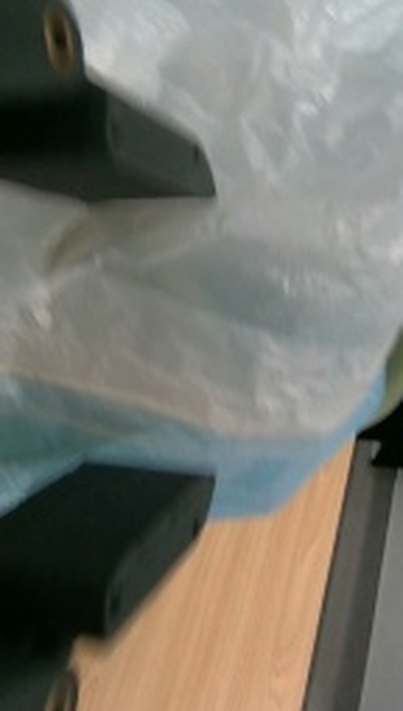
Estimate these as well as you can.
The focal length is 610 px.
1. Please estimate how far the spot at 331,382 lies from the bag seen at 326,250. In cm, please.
2.7
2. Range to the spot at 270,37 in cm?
12.8
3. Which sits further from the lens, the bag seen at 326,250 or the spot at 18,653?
bag seen at 326,250
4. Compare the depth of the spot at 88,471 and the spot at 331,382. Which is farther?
spot at 331,382
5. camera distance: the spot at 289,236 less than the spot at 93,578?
no
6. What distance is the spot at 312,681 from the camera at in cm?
163.2
